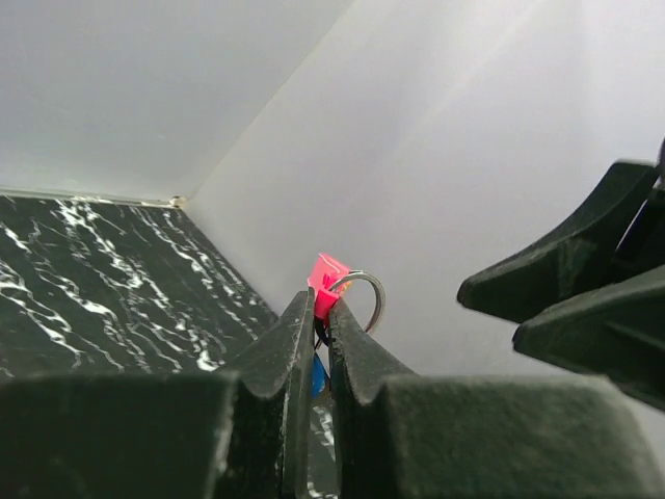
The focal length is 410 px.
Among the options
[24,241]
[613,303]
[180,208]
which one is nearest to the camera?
[613,303]

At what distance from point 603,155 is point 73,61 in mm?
707

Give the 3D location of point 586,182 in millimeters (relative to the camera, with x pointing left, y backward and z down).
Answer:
(-391, -602, -104)

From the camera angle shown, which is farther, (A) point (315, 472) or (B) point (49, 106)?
(B) point (49, 106)

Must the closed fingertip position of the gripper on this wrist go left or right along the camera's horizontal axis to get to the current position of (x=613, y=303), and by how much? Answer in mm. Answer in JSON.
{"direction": "right", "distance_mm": 114}

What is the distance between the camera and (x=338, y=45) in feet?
2.35

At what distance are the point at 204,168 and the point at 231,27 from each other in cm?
27.9

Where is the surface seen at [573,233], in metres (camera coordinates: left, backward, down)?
(-0.125, -0.204, -0.010)

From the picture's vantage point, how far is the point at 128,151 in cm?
60.1

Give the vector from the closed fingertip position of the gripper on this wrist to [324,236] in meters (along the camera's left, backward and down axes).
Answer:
(-0.001, -0.587, -0.047)

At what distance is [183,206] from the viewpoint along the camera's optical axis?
814 mm

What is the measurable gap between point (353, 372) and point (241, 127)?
0.75m

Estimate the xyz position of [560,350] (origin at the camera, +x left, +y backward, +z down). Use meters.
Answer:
(-0.094, -0.160, 0.039)

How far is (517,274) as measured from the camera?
201 millimetres

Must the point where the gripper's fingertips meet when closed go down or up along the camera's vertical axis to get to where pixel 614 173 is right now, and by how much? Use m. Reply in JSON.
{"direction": "up", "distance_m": 0.062}

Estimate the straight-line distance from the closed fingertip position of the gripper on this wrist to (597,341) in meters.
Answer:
0.11

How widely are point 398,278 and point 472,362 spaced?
0.601 feet

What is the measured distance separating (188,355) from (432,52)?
0.59m

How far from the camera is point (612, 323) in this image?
0.524 feet

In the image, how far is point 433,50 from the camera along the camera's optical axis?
2.189 ft

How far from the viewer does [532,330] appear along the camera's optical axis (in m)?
0.16

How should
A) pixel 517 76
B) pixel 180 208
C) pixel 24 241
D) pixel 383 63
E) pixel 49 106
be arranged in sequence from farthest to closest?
pixel 180 208
pixel 383 63
pixel 517 76
pixel 49 106
pixel 24 241

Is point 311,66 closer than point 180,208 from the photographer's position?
Yes

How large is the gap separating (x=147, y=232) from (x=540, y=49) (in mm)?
660

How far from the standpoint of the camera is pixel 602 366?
16.5 centimetres

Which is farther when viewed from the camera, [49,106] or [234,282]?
[234,282]

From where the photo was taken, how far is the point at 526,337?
0.16 m
